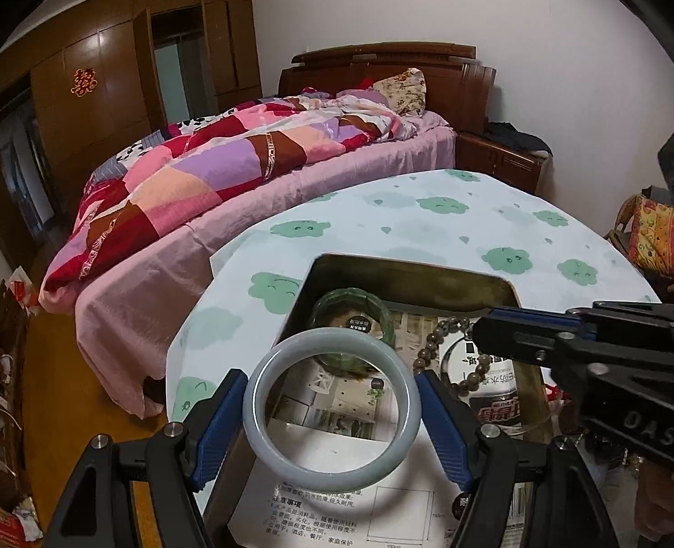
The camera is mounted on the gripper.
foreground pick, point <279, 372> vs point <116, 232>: point <279, 372>
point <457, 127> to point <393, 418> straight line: 178.0 cm
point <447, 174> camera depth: 41.8 cm
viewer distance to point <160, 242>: 61.2 cm
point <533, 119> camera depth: 123.6 cm
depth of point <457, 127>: 143.3 cm
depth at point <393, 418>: 14.7 cm
